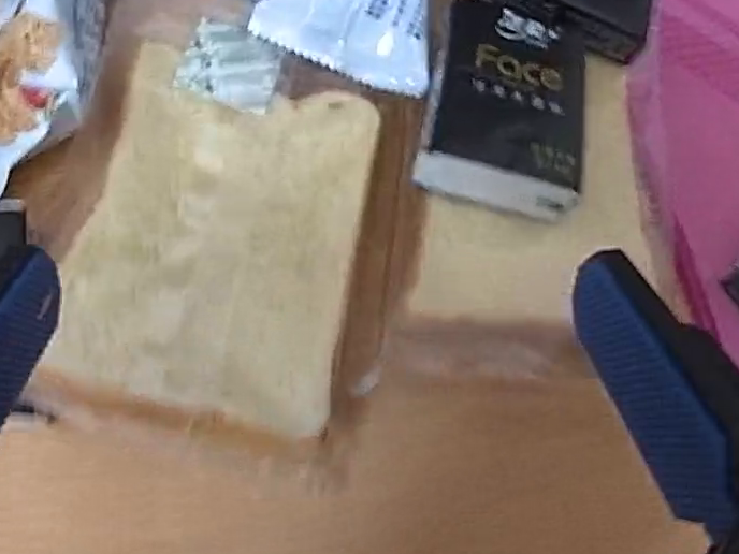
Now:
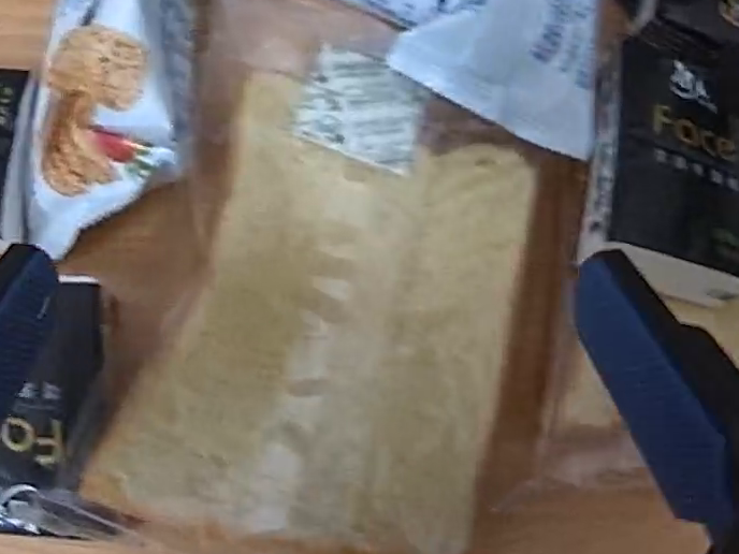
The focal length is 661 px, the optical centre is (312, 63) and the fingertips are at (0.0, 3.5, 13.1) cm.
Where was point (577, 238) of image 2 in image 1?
[412, 159]
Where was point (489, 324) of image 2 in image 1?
[339, 236]
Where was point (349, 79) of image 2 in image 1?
[220, 44]
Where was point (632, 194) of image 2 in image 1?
[454, 119]
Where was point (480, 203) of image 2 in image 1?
[331, 137]
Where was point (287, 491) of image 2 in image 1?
[167, 365]
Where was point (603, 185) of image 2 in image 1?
[432, 114]
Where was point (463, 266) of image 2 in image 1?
[315, 188]
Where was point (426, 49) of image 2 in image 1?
[277, 15]
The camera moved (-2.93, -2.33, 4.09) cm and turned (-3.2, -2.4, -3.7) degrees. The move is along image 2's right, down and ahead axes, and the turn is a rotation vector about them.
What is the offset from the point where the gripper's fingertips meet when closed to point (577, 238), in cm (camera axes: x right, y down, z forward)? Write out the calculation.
Match in image 1: (412, 159)
Lens distortion: too large to triangulate
Estimated depth ≈ 16.2 cm
Right of the camera ≈ 7.1 cm
Down from the camera ≈ 4.7 cm
Offset = (right, down, depth) − fingertips = (7.1, 4.7, 16.2) − (0.0, 3.5, 13.1) = (7.1, 1.2, 3.1) cm
Between the fingers? no
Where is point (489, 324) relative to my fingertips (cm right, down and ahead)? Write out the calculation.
Match in image 1: (339, 236)
Lens distortion: too large to triangulate
Estimated depth ≈ 14.2 cm
Right of the camera ≈ 4.1 cm
Down from the camera ≈ 6.1 cm
Offset = (right, down, depth) − fingertips = (4.1, 6.1, 14.2) − (0.0, 3.5, 13.1) = (4.1, 2.6, 1.1) cm
Between the fingers? no
